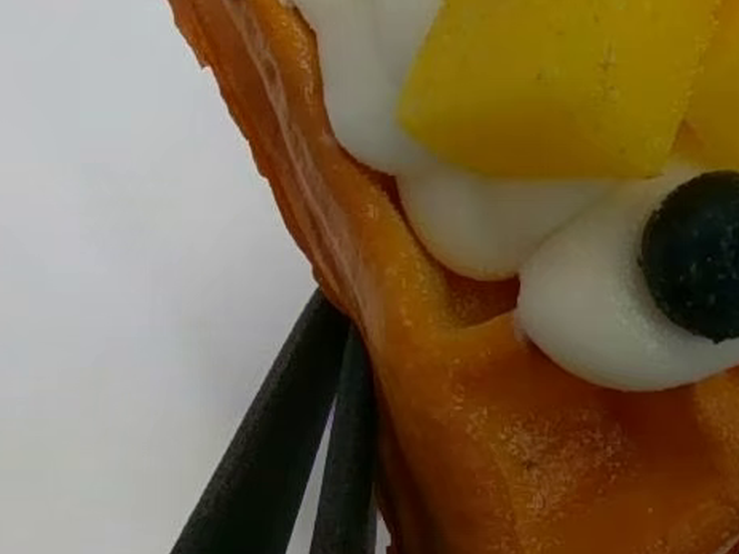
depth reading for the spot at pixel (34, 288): 25 centimetres.
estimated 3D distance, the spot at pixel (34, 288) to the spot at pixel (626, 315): 19 centimetres.
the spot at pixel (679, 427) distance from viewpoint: 9 centimetres.
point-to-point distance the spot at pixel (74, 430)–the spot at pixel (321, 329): 14 centimetres.
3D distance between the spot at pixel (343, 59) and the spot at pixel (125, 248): 17 centimetres.
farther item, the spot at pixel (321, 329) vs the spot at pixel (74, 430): The spot at pixel (74, 430).
